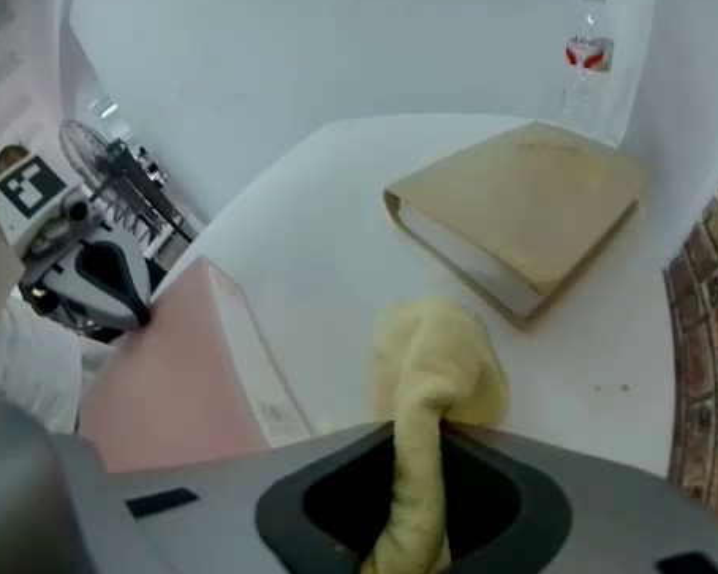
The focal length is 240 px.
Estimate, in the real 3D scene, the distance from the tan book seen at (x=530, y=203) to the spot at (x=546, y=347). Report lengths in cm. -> The spot at (x=546, y=347) lies at a distance from the tan book seen at (x=530, y=203) of about 9.8 cm.
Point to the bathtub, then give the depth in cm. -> This photo doesn't show any bathtub.
